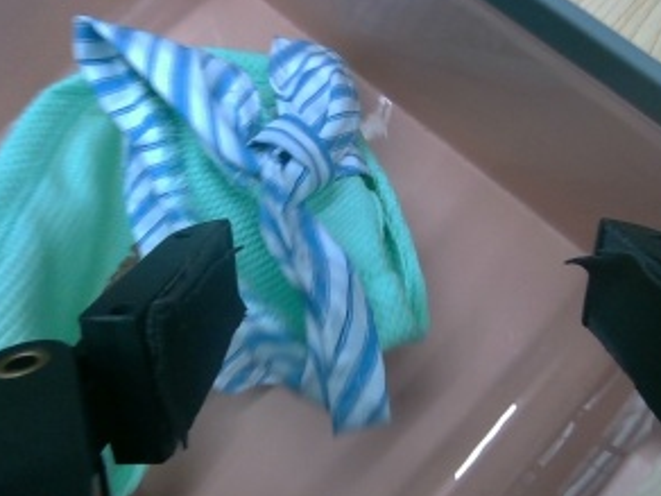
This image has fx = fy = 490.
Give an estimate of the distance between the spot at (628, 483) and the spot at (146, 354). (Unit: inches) 6.9 inches
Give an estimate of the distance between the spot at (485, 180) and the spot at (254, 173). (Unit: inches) 3.6 inches
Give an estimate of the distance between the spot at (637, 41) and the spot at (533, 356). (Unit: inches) 5.5 inches
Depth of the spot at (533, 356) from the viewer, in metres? 0.175 metres
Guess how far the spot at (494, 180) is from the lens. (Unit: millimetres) 184 millimetres
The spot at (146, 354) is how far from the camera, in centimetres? 7.2 centimetres
